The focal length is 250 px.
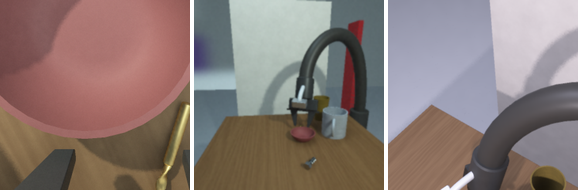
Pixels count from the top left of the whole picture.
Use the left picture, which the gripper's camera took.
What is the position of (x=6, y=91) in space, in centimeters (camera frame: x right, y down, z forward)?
(-3.2, -0.1, 9.9)

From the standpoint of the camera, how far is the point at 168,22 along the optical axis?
9.8 centimetres

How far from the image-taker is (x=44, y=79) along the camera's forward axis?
0.364 ft

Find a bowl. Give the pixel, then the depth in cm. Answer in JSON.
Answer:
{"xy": [81, 28], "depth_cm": 11.1}

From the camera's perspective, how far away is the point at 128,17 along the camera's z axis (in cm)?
10.7

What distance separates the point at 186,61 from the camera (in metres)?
0.086

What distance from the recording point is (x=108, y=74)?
0.368ft

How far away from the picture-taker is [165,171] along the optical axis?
4.56 inches

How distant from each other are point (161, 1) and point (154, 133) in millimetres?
60

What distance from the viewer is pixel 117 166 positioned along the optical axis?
124 millimetres

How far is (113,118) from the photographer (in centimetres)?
9.7

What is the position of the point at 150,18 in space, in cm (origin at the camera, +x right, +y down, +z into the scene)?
(2.4, -3.3, 10.4)
